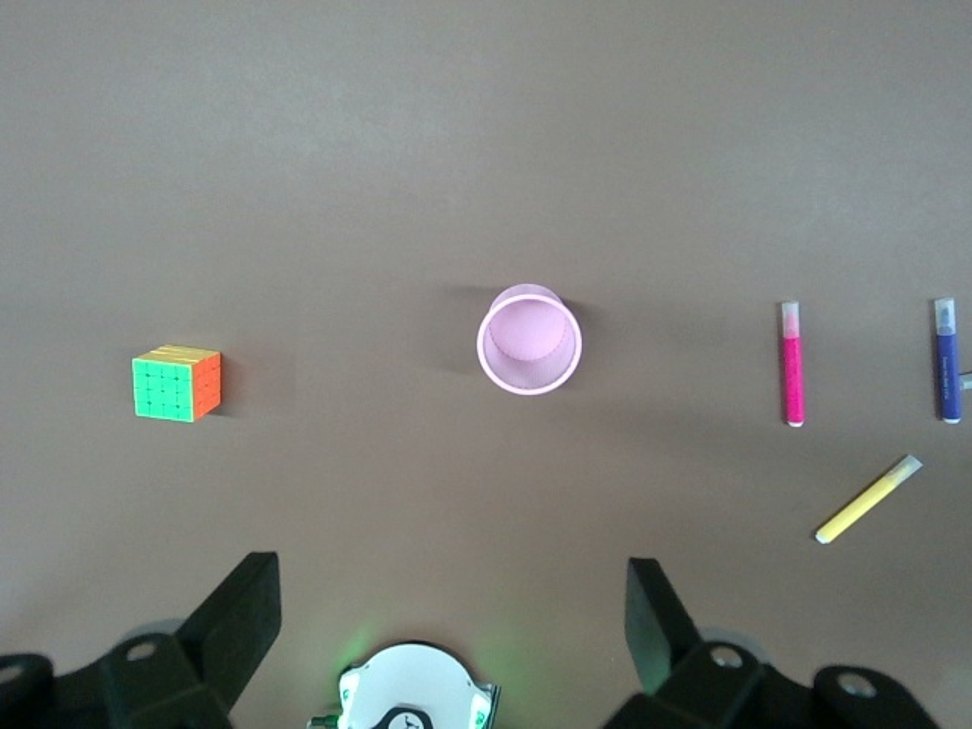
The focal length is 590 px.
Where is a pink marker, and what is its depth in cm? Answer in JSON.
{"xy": [792, 307], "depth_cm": 58.5}
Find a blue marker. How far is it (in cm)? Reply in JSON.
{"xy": [949, 391], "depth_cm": 59.3}
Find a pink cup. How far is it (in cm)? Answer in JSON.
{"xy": [527, 345], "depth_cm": 60.0}
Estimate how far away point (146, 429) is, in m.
0.655
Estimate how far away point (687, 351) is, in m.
0.604
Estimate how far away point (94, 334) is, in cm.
62.8
